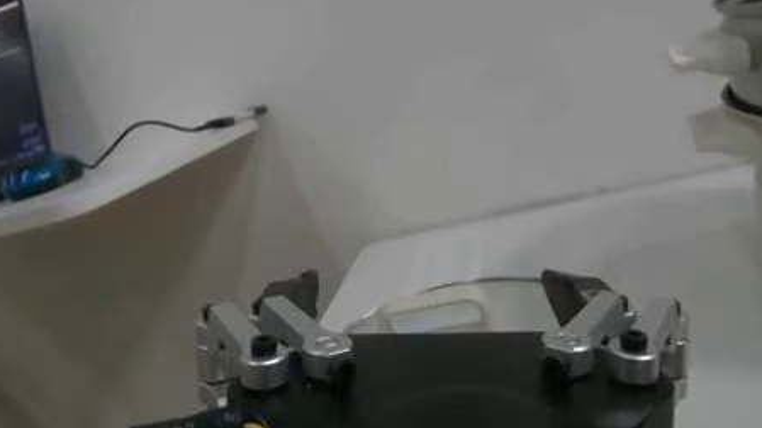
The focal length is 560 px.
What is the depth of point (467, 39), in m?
0.69
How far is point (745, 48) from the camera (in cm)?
35.7
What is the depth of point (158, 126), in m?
0.78
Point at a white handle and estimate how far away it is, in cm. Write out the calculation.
Position in the image: (715, 53)
Edge pixels: (671, 47), (750, 56)
Apparent size = sqrt((750 - 671)^2 + (56 - 47)^2) = 80 px
Actual size ≈ 5.1 cm
Depth = focal length * actual size / apparent size = 560 * 5.1 / 80 = 35.7 cm
